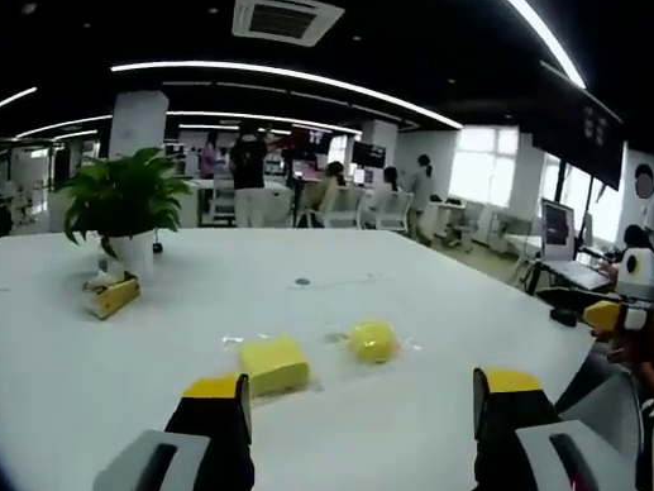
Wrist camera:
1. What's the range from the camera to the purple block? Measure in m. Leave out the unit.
Not in frame
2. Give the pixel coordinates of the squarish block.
(275, 362)
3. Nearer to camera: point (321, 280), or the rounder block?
rounder block
